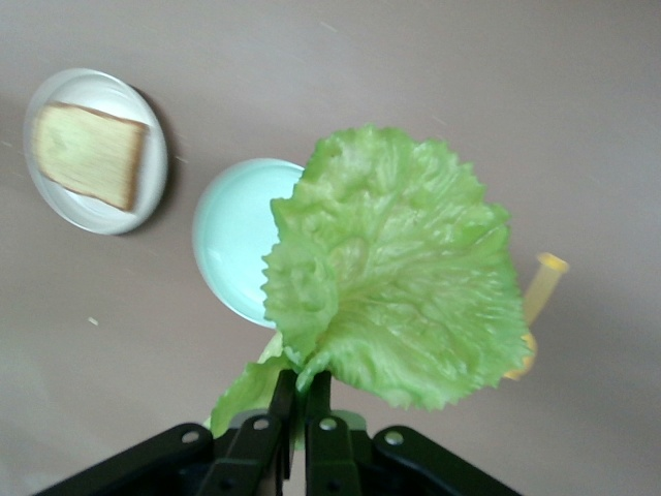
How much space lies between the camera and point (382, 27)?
1.368ft

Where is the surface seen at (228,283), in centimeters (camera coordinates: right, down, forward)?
(-13.2, 4.3, 50.5)

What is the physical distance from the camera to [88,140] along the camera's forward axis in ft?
1.637

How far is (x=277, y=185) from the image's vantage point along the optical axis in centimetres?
46.8

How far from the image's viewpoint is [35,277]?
0.593 metres

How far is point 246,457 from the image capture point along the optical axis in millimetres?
100

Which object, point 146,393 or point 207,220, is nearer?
point 207,220

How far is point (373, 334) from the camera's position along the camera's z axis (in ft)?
0.508

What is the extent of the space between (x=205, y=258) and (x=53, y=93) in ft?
0.932

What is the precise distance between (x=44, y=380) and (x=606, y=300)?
79.1 cm

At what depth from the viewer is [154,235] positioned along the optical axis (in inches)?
20.91

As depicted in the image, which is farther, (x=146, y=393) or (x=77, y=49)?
(x=146, y=393)

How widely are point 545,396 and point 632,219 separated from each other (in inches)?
8.37

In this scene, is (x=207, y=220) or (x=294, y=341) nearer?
(x=294, y=341)

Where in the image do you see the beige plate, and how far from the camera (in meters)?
(157, 171), 0.490 meters

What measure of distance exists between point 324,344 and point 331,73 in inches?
14.40

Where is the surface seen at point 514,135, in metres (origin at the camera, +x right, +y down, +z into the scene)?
(0.187, -0.117, 0.408)

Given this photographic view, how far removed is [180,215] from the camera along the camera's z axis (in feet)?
1.694

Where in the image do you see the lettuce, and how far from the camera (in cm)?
(398,274), 16.0 cm
